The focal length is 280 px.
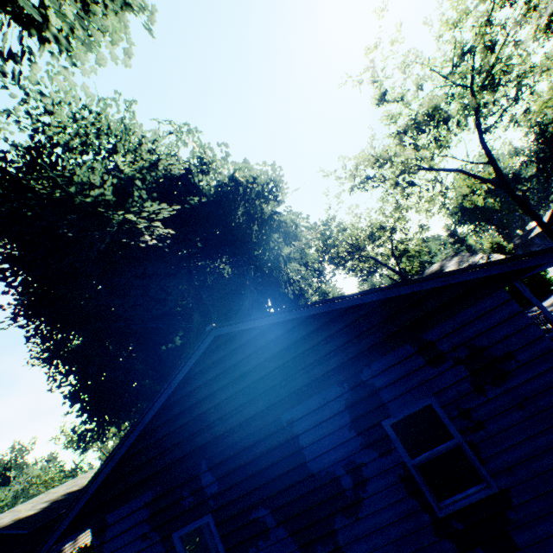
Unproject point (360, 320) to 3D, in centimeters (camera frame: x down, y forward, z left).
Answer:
(89, 555, -169)

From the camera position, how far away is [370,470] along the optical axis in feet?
16.4

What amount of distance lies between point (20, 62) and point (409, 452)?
1514 centimetres

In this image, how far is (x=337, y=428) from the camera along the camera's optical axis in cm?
529

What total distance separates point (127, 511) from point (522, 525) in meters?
7.55

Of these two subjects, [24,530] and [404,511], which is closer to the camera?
[404,511]

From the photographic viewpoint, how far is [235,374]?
20.1ft

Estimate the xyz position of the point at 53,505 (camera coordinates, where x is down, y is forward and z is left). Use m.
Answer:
(19.29, 23.25, 18.78)

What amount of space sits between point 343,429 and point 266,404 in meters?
1.59

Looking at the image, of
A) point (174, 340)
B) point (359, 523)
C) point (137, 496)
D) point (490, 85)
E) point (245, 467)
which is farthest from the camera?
point (490, 85)

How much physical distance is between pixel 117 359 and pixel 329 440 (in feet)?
62.4

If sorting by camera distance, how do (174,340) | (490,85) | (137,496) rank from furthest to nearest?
(490,85)
(174,340)
(137,496)

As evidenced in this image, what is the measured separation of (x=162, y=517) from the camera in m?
5.97

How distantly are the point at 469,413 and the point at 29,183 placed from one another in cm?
1741

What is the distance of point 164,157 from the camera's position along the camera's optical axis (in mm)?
15023

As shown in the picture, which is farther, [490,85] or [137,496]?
[490,85]

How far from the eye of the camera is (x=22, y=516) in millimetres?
22344

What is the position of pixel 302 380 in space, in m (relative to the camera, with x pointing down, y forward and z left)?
(2.13, 5.65, -0.54)

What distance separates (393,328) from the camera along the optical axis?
534cm

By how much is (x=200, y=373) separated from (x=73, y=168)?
17.2 m

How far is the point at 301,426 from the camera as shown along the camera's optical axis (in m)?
5.49

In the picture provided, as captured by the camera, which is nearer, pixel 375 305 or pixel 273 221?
pixel 375 305

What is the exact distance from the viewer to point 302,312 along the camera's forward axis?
5410 millimetres
